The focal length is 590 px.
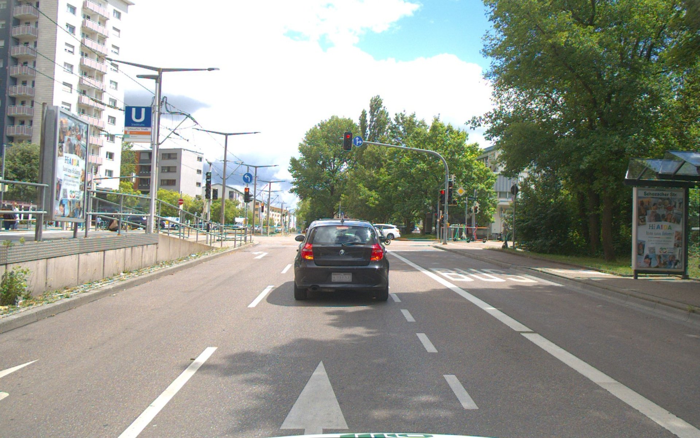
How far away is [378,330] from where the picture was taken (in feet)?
26.0

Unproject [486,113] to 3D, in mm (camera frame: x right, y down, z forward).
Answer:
(4899, -3623, 22006)

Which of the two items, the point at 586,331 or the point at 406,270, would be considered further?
the point at 406,270

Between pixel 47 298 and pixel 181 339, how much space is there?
3466 mm

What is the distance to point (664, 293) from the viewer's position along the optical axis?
37.1 feet

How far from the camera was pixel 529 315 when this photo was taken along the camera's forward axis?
9.29m

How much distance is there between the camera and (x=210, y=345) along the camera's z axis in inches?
271

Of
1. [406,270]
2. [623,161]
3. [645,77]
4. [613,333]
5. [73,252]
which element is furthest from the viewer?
[623,161]

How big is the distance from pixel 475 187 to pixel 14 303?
56.0m

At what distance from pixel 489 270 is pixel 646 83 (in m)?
7.61

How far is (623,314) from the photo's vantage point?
961 cm

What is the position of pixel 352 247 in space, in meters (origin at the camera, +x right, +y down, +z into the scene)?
(-0.05, 0.53, 10.08)

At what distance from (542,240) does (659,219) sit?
10986 mm

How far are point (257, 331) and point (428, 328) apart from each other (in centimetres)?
232

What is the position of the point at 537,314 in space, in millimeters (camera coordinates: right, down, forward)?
(2920, 1517, 9472)

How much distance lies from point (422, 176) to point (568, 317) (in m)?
60.3

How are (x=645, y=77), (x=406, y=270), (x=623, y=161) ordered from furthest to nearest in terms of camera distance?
1. (x=623, y=161)
2. (x=645, y=77)
3. (x=406, y=270)

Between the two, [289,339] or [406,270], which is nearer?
[289,339]

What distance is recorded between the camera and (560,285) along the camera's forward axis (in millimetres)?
13986

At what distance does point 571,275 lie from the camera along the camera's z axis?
1495cm

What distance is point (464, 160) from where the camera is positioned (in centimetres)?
6126

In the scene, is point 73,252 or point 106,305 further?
point 73,252

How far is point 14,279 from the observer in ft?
27.9
